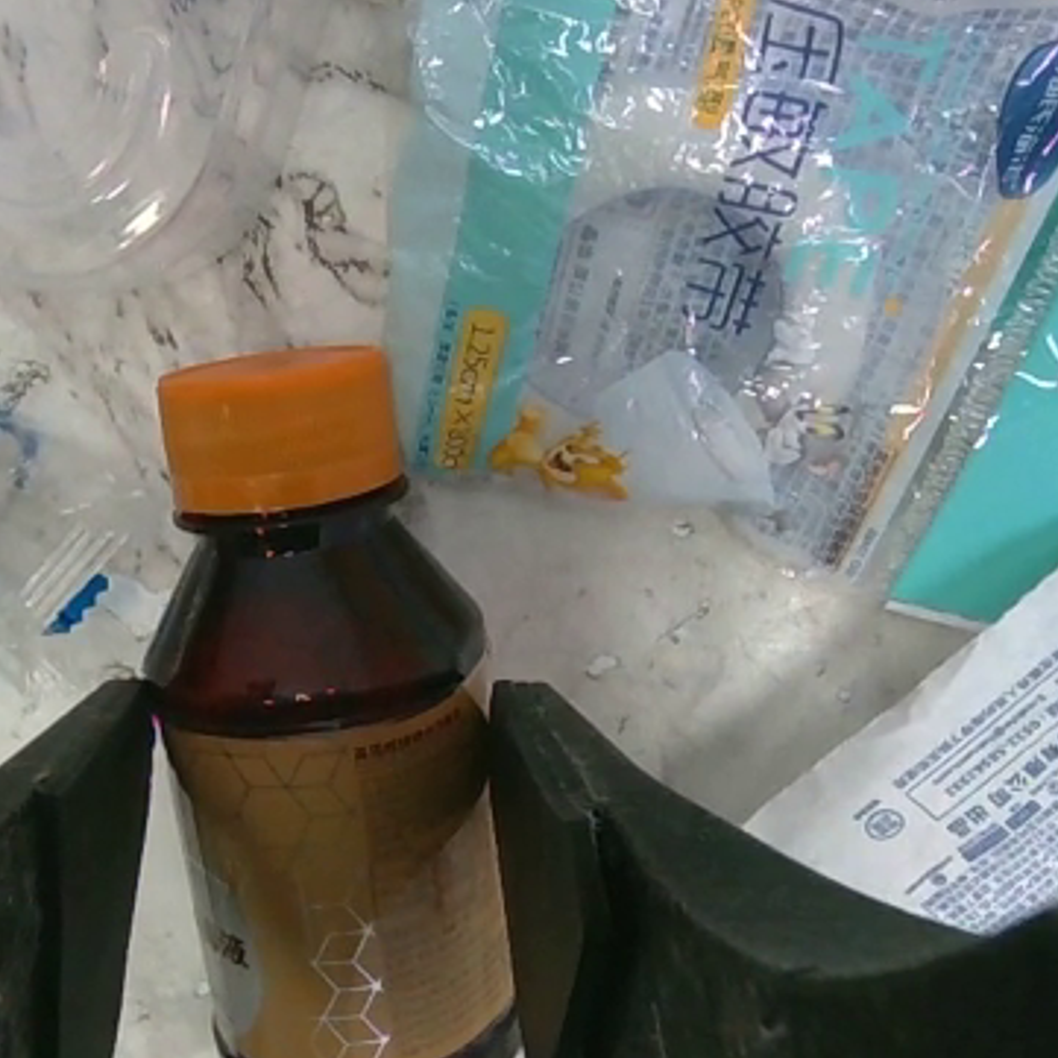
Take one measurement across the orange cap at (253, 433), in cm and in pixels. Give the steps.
Actual size ≈ 2.6 cm
Edge pixels: (164, 445), (394, 416)
Size in pixels = √((394 - 164)² + (445 - 416)²) = 232 px
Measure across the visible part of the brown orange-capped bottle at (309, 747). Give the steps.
Actual size ≈ 3.7 cm
Edge pixels: (178, 772), (483, 715)
Size in pixels = √((483 - 178)² + (772 - 715)²) = 310 px
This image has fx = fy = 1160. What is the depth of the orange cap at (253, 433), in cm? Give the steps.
Distance from the camera = focal length × actual size / size in pixels = 1160 × 2.6 / 232 = 13.0 cm
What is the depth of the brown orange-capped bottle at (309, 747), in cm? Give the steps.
Distance from the camera = focal length × actual size / size in pixels = 1160 × 3.7 / 310 = 13.8 cm
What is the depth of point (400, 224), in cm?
13.5
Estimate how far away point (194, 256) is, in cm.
16.1
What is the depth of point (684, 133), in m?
0.12
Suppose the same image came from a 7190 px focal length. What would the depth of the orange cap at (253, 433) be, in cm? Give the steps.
Distance from the camera = focal length × actual size / size in pixels = 7190 × 2.6 / 232 = 80.6 cm
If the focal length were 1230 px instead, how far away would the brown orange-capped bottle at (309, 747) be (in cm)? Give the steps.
Distance from the camera = focal length × actual size / size in pixels = 1230 × 3.7 / 310 = 14.7 cm
